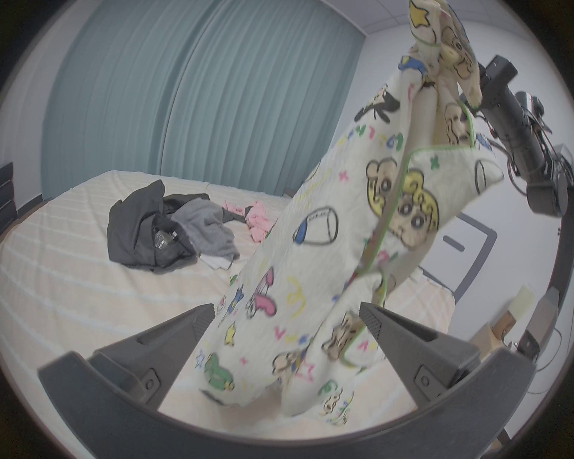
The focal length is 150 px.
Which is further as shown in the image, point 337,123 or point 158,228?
point 337,123

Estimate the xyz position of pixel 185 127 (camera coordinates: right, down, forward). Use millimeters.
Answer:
(-855, -865, 1033)

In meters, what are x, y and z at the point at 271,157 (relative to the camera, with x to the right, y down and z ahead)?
(-0.151, -0.733, 1.505)

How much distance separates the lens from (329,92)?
4.422ft

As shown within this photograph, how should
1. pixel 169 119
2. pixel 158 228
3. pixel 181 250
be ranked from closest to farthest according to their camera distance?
pixel 158 228, pixel 181 250, pixel 169 119

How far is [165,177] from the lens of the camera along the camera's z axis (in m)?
0.91

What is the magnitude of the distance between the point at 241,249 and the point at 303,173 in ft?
5.12

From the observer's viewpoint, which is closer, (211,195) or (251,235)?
(251,235)

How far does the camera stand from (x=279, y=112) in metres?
1.30

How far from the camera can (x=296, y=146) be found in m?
1.57

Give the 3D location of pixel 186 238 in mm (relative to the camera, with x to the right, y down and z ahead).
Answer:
(-240, 23, 336)

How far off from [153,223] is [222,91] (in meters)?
1.41

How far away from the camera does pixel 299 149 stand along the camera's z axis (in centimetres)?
160.7

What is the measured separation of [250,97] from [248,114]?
0.16 meters

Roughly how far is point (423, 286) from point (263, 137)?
1.68 meters

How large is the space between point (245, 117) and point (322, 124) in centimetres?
87.0

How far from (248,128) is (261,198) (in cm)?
75.4

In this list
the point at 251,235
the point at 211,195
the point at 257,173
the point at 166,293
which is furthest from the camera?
the point at 257,173

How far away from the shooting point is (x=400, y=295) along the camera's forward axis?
47.8 cm

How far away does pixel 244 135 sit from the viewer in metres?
1.29

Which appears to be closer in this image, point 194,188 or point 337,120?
point 194,188

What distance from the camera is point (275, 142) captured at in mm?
1442

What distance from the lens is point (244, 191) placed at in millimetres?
1155
